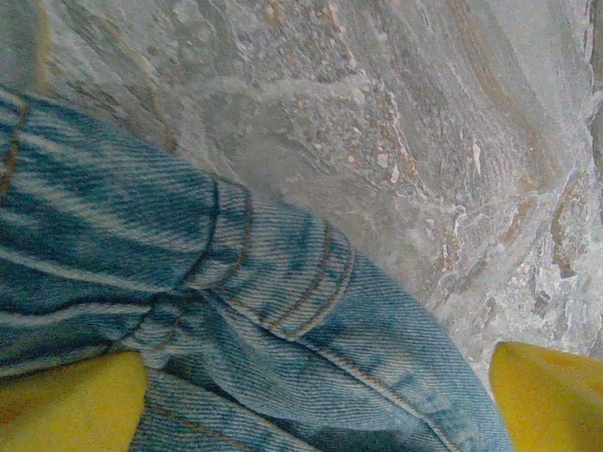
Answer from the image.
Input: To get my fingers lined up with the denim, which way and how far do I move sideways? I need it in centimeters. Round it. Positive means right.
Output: -1
